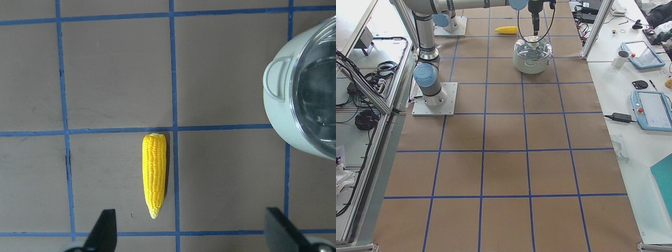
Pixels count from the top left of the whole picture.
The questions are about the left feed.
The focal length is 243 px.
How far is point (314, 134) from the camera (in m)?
0.389
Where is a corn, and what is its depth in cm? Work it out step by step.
Pixel: (154, 176)
Edge pixels: (154, 133), (154, 218)
Span in the image = 218 - 133 = 85 px
Real span ≈ 18.2 cm
Depth = focal length * real span / span in the image = 243 * 18.2 / 85 = 52.0 cm
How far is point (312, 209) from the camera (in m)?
0.532
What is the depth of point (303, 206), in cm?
53.2
